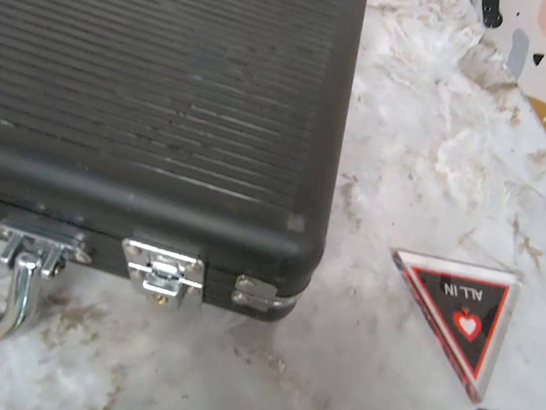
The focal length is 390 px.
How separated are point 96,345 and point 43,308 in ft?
0.087

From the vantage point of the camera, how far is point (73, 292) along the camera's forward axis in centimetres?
16.7

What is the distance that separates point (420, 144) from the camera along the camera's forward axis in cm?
24.7

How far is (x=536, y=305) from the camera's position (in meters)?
0.200

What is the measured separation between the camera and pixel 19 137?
0.126 meters

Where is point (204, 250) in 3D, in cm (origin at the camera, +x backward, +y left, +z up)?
(-12.7, 2.2, -1.3)

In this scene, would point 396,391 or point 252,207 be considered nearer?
point 252,207

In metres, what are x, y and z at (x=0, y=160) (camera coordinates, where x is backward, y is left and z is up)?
(-0.125, 0.084, 0.013)

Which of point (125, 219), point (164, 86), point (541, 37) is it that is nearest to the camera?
point (125, 219)

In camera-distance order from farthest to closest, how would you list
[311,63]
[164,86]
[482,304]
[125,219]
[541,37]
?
[541,37] → [482,304] → [311,63] → [164,86] → [125,219]

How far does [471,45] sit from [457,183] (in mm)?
152

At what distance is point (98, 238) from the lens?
13.8 centimetres

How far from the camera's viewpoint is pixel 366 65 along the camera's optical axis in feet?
0.919

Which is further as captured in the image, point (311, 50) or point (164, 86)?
point (311, 50)

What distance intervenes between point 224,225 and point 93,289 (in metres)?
0.081

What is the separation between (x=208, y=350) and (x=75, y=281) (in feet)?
0.205

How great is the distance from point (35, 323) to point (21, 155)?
0.217 feet

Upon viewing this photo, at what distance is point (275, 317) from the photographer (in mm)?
160

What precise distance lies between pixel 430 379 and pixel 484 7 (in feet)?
1.310

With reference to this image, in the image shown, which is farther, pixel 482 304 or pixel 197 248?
pixel 482 304

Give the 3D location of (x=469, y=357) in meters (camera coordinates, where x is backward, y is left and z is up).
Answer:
(-0.178, -0.092, -0.066)

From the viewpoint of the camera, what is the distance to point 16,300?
0.143m

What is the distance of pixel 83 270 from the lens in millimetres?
172
